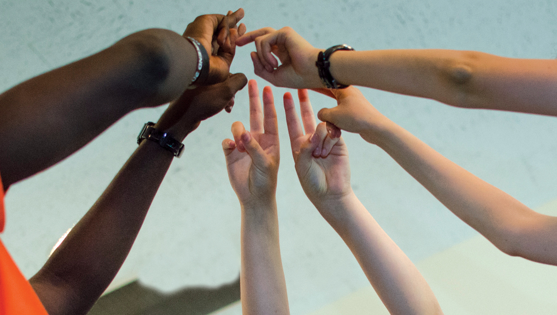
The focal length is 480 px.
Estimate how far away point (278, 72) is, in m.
0.67
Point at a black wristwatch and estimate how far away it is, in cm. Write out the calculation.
Position in the image: (161, 139)
Endpoints: (141, 129), (183, 150)
Size in pixels = √((183 - 141)² + (150 - 129)²) = 47 px
True size ≈ 6.5 cm
Depth = focal length × true size / size in pixels = 480 × 6.5 / 47 = 66.4 cm
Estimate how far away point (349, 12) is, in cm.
88.9
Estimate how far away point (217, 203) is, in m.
0.96
